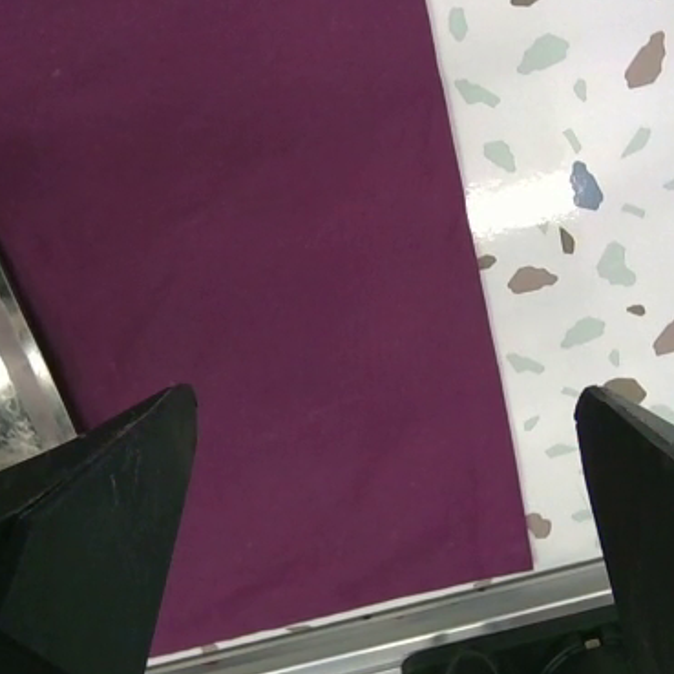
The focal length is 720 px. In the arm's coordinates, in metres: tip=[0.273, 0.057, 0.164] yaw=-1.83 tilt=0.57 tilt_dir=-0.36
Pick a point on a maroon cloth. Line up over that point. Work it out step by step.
Maroon cloth: at (168, 73)
Where the gripper would land: (365, 247)
Gap right in the picture ≈ -0.073 m
Gap up in the picture ≈ 0.067 m
Picture right, in the arm's axes = (cos(yaw), sin(yaw)) = (cos(-1.83), sin(-1.83)) = (-0.256, -0.967)
Picture up, in the arm's axes = (-sin(yaw), cos(yaw)) = (0.967, -0.256)
Move = gap right * picture right + gap up * picture up = -0.073 * (-0.256, -0.967) + 0.067 * (0.967, -0.256) = (0.083, 0.053) m
New position = tip + move = (0.273, 0.057) + (0.083, 0.053) = (0.356, 0.110) m
Distance to move = sqrt(0.083^2 + 0.053^2) = 0.098 m
Lined up before moving (within 0.02 m)? 0.098 >= 0.02, so no
